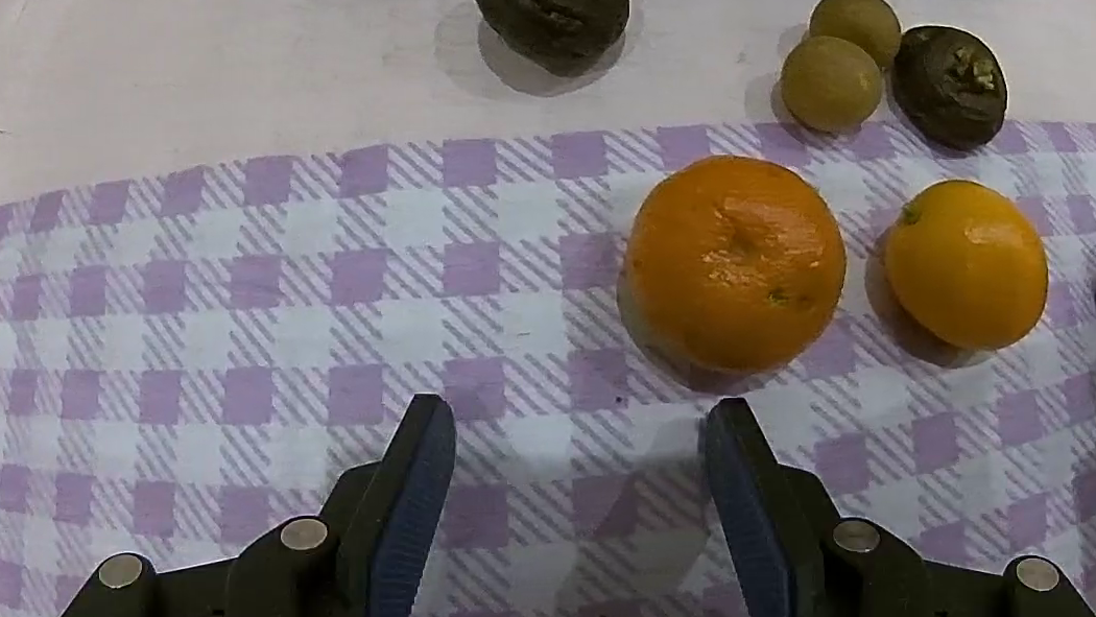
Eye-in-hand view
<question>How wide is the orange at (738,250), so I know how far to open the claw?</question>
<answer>4.0 centimetres</answer>
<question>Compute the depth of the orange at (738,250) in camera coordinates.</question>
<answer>10.8 centimetres</answer>
